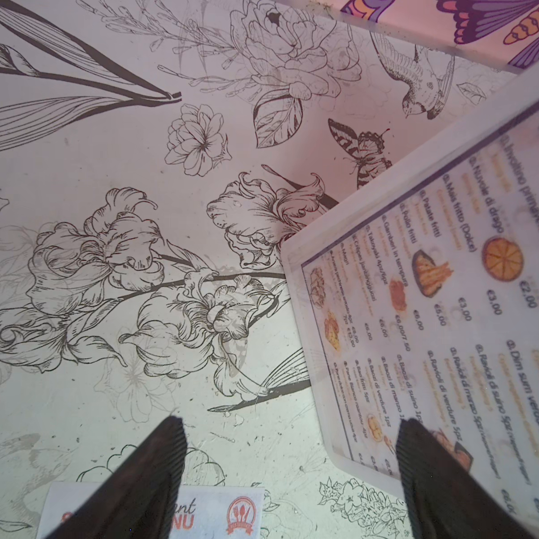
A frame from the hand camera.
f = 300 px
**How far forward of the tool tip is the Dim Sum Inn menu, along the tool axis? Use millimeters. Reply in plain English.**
Projected onto the approach axis, the distance from the fingertips to the Dim Sum Inn menu comes to 33 mm.

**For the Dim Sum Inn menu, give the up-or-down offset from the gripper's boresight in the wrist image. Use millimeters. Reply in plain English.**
For the arm to point straight at the Dim Sum Inn menu, its up/down shift in the gripper's own frame is 22 mm up.

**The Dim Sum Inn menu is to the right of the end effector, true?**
Yes

